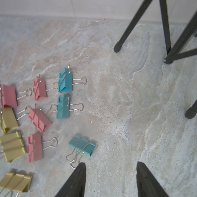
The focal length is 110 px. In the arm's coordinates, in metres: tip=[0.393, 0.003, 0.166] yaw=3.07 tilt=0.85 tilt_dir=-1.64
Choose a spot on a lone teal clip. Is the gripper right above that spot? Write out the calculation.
Lone teal clip: at (81, 147)
Spot straight below the gripper: (111, 158)
Gap right in the picture ≈ -0.062 m
Gap up in the picture ≈ 0.019 m
Picture right, in the arm's axes = (cos(yaw), sin(yaw)) = (cos(3.07), sin(3.07)) = (-0.997, 0.072)
Picture up, in the arm's axes = (-sin(yaw), cos(yaw)) = (-0.072, -0.997)
Move = gap right · picture right + gap up · picture up = -0.062 · (-0.997, 0.072) + 0.019 · (-0.072, -0.997) = (0.060, -0.023) m
Target = tip + move = (0.393, 0.003) + (0.060, -0.023) = (0.453, -0.020) m
Length of the move = √(0.060² + (-0.023)²) = 0.064 m
Lined up (within 0.02 m)? 0.064 ≥ 0.02, so no
